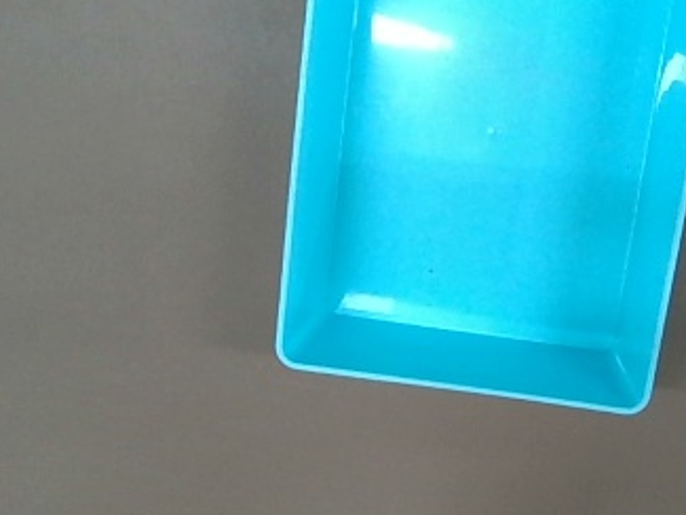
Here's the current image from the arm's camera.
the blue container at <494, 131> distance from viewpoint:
0.581 metres
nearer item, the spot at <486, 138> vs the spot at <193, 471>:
The spot at <486, 138>
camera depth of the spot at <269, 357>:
0.645 metres
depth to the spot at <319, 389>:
0.643 metres
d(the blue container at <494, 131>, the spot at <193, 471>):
0.360 metres
